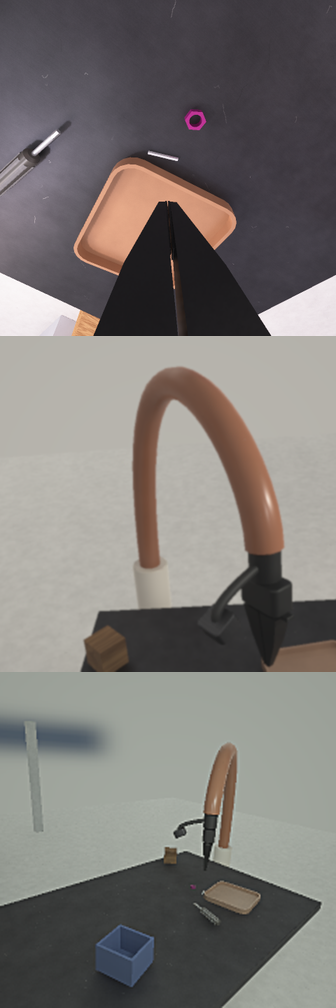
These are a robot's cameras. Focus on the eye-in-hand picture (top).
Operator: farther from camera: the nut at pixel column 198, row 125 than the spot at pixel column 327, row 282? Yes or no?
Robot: No
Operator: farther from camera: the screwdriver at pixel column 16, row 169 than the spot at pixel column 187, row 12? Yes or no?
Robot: Yes
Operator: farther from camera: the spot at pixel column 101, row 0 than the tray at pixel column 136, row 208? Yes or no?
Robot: No
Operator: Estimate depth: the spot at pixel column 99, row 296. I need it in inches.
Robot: 12.9 inches
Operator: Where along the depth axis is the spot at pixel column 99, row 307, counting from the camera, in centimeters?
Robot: 34.2 centimeters
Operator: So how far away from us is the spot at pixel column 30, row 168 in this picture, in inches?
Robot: 8.1 inches
